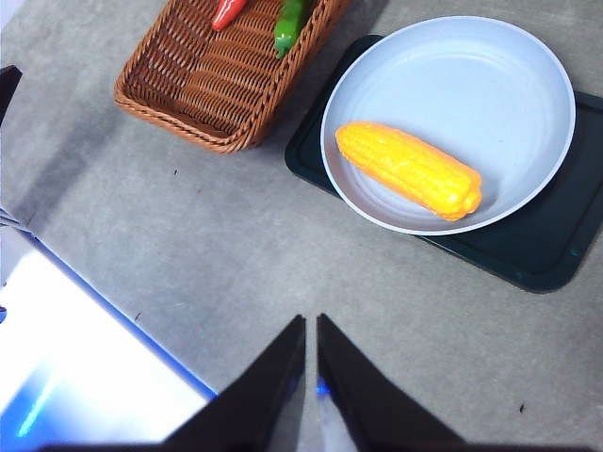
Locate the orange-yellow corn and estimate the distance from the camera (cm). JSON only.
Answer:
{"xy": [408, 169], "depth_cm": 32.2}

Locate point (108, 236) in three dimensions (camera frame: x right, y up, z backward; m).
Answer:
(-0.222, -0.013, -0.473)

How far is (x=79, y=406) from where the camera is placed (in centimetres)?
41.4

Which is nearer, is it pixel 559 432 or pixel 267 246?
pixel 559 432

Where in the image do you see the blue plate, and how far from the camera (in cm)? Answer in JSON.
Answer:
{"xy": [499, 76], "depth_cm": 36.6}

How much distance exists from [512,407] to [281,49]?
1.207 ft

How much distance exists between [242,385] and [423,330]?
0.898 feet

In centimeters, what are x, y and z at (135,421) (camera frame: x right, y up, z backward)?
(-15.8, -18.0, -38.9)

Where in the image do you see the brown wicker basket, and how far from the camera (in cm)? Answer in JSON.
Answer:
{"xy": [203, 100], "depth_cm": 47.3}

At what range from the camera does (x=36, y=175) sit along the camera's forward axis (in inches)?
21.56

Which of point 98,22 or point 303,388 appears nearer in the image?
point 303,388

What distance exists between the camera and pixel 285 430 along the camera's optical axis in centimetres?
8.3

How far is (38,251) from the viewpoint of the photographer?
1.644ft

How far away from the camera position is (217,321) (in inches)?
15.47

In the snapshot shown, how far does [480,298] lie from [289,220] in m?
0.177

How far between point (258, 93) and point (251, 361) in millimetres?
268

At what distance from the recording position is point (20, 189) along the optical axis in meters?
0.550

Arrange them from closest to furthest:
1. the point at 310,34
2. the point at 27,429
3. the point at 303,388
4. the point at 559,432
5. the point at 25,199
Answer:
1. the point at 303,388
2. the point at 559,432
3. the point at 310,34
4. the point at 27,429
5. the point at 25,199

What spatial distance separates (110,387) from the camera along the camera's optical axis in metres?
0.409

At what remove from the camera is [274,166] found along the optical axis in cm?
42.5

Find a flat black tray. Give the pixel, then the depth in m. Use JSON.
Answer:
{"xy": [547, 234], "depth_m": 0.316}
